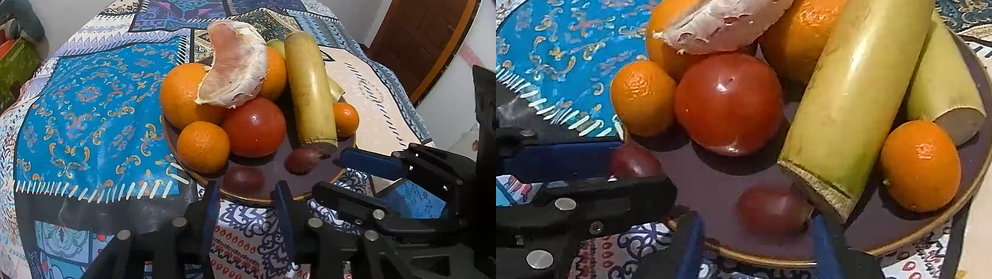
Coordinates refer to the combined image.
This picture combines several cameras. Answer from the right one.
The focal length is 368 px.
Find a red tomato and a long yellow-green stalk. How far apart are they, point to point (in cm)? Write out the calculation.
Red tomato: at (729, 101), depth: about 14.9 cm
Long yellow-green stalk: at (854, 91), depth: about 12.7 cm
Difference across the image: about 4.6 cm
Depth difference = 14.9 - 12.7 = 2.2 cm
Straight-line distance = sqrt(difference across the image^2 + depth difference^2) = sqrt(4.6^2 + 2.2^2) = 5.1 cm
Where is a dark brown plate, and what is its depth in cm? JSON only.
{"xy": [891, 224], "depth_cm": 12.9}
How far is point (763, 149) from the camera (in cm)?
17.6
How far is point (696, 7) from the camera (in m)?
0.158
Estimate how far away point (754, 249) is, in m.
0.130
